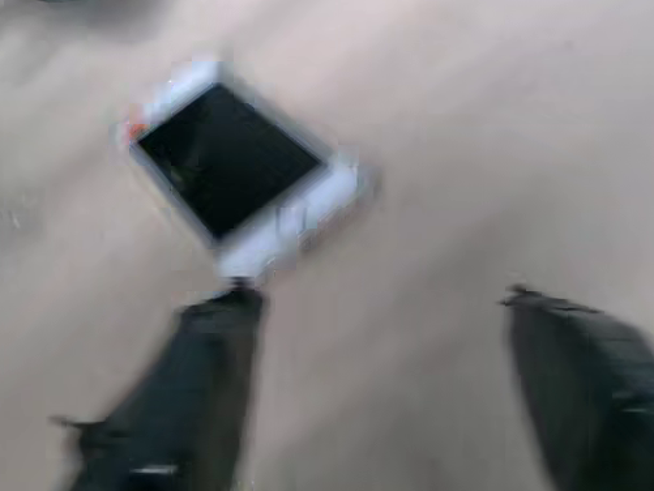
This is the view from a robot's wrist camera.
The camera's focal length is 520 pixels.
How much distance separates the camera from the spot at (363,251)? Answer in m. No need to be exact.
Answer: Maybe 0.15 metres.
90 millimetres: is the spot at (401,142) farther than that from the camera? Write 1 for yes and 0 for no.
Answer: 1
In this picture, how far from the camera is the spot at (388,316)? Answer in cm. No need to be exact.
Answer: The camera is 13 centimetres from the spot at (388,316).
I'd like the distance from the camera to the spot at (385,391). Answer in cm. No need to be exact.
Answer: Looks like 12 centimetres.
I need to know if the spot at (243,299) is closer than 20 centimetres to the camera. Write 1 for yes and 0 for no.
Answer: 1
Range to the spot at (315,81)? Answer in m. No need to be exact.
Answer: 0.21 metres from the camera.
